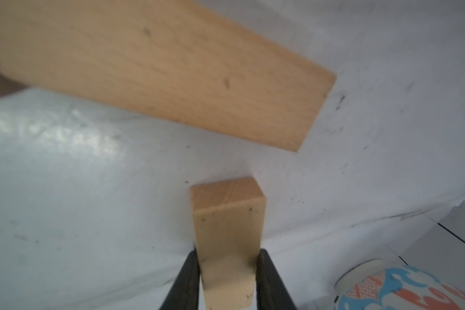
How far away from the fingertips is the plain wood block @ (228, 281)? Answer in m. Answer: 0.009
